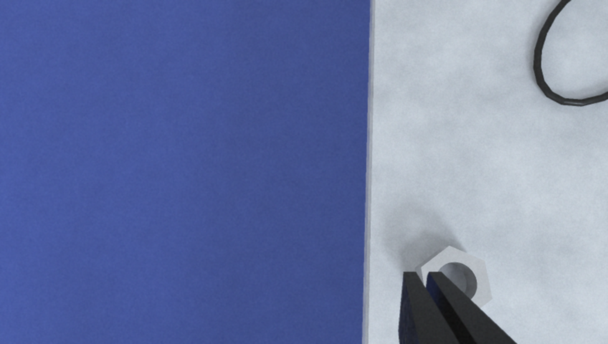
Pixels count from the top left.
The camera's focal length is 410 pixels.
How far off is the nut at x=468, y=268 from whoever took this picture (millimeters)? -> 251
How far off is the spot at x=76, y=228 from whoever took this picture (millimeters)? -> 969
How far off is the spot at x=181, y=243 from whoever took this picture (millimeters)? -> 943
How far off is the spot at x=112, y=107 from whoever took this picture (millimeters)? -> 1042
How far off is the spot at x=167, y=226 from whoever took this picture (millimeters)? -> 956
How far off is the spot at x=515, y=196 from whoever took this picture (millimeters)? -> 277
